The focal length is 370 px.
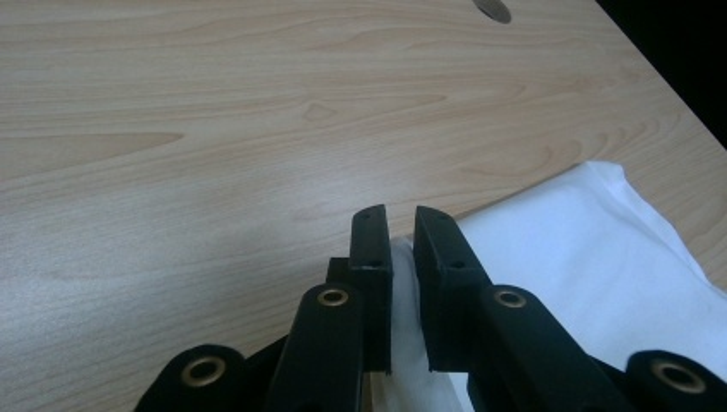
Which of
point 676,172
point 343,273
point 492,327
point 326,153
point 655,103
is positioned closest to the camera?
point 492,327

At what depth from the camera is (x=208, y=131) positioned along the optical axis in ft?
0.584

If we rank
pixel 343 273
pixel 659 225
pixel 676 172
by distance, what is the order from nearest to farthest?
pixel 343 273 < pixel 659 225 < pixel 676 172

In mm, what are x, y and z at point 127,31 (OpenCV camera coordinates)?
(-120, -89, 187)

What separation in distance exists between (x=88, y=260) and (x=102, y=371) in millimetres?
40

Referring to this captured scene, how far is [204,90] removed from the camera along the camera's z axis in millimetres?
188

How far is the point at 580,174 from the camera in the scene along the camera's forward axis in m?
0.265

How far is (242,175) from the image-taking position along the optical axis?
17.4 cm

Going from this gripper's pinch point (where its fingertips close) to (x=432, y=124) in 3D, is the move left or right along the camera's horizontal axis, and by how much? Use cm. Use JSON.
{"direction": "right", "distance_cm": 3.6}

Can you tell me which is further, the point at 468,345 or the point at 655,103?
the point at 655,103

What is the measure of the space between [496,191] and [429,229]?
16.3cm

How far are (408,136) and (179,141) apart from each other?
129 millimetres

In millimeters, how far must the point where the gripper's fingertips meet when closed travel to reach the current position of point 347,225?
72

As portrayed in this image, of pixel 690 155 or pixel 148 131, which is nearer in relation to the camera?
pixel 148 131

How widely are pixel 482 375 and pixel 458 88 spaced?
0.247 meters

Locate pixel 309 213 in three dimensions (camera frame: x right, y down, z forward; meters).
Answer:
(-0.026, 0.003, 0.178)

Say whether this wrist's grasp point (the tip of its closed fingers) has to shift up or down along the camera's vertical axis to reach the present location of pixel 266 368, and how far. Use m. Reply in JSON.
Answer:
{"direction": "down", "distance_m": 0.020}

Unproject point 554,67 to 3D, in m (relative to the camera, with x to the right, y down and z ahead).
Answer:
(0.186, -0.135, 0.360)

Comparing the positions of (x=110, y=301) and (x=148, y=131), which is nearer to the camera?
(x=110, y=301)

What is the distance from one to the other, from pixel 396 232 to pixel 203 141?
0.342 feet

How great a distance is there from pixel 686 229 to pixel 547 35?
22.9 centimetres

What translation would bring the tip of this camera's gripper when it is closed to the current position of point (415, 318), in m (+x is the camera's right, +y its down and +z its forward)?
(0.002, 0.018, -0.027)

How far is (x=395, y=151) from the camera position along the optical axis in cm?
22.0

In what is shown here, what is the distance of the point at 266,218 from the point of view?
169 mm

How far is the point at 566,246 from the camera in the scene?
0.213m

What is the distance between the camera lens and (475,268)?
76 mm

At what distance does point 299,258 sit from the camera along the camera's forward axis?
166 millimetres
